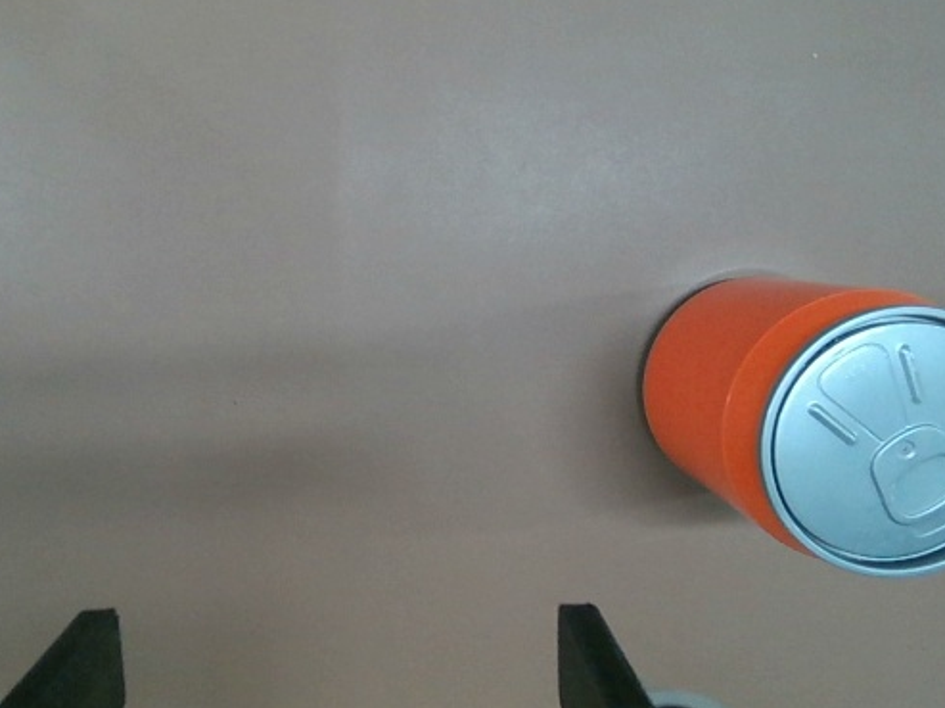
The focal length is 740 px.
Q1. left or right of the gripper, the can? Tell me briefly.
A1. The can is positioned to the gripper's right.

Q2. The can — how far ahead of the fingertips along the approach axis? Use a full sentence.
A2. Counting only the direction the gripper points, the can is ahead of the jaw tips by 26.9cm.

